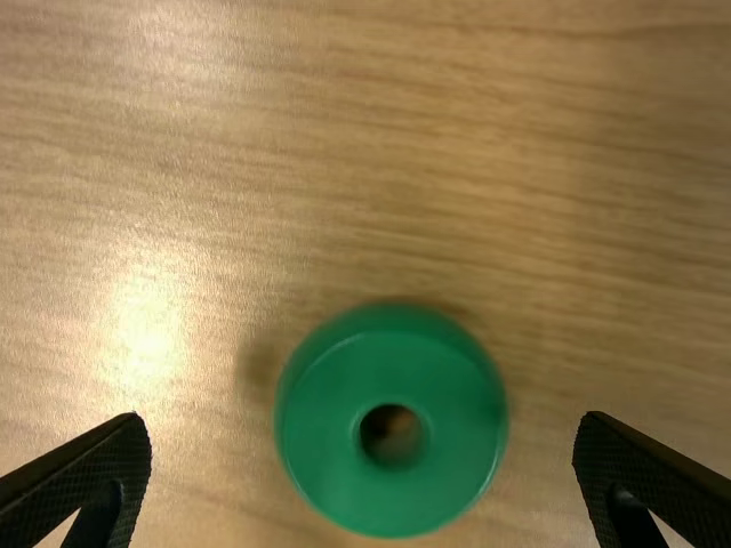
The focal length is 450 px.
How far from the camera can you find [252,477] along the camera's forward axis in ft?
0.41

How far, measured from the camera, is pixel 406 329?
101mm

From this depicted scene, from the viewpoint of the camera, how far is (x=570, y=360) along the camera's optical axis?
0.388ft

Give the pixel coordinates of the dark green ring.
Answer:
(331, 458)

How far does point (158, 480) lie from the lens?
125 mm

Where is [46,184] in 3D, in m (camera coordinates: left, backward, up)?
(0.084, -0.118, 0.025)

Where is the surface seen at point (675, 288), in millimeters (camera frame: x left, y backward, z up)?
(-84, -116, -3)

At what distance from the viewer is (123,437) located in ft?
0.28

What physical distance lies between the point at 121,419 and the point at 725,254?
0.15m

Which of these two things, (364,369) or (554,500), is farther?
(554,500)

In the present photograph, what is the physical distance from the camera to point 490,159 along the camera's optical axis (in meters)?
0.11

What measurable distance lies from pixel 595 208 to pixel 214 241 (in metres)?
0.10

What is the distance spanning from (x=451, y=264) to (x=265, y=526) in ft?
0.30

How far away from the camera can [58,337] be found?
0.400 feet

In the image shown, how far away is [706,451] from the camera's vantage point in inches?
4.73

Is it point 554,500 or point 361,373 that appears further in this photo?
point 554,500

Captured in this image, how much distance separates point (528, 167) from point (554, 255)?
24 millimetres
